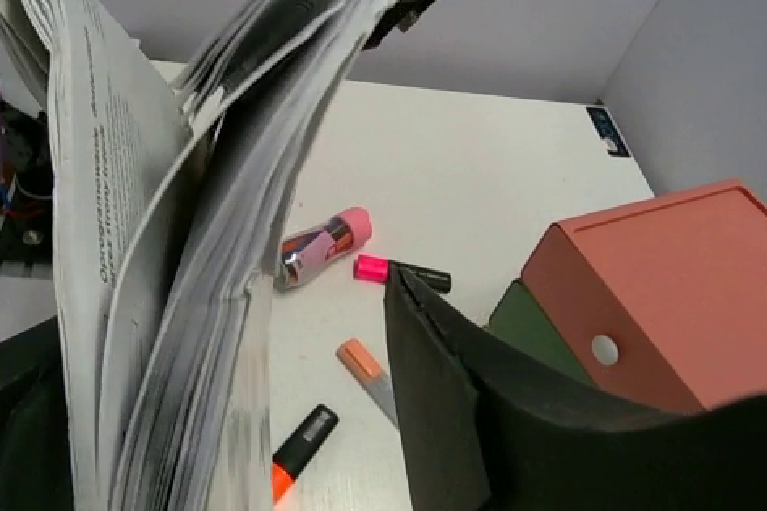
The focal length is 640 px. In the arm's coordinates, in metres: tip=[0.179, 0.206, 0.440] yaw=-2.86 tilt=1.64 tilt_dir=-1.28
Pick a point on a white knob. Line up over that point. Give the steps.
White knob: at (605, 348)
Where the gripper would land: below the picture
Error right in the picture ≈ 0.267 m
Error up in the picture ≈ 0.147 m
Picture right, in the arm's axes = (cos(yaw), sin(yaw)) = (cos(-2.86), sin(-2.86)) = (-0.961, -0.278)
Picture up, in the arm's axes = (-sin(yaw), cos(yaw)) = (0.278, -0.961)
Move = error right * picture right + error up * picture up = 0.267 * (-0.961, -0.278) + 0.147 * (0.278, -0.961) = (-0.216, -0.215) m
Target = tip + move = (0.179, 0.206) + (-0.216, -0.215) = (-0.037, -0.009) m
Length of the move = sqrt((-0.216)^2 + (-0.215)^2) = 0.305 m
Lined up already (within 0.02 m)? 0.305 >= 0.02, so no
